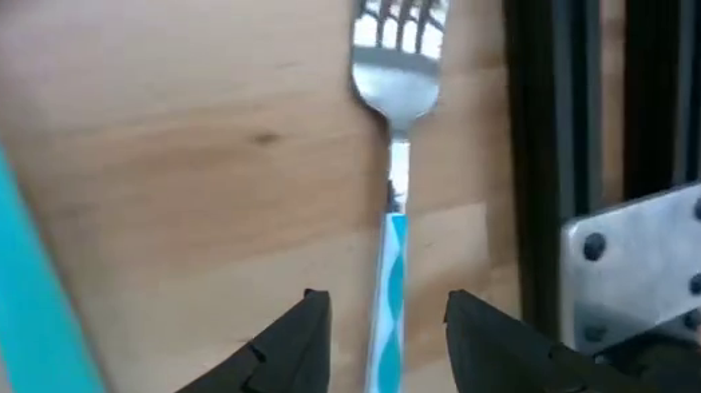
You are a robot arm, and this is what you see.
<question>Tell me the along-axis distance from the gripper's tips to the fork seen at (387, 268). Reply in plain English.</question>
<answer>I'd say 1.4 inches.</answer>
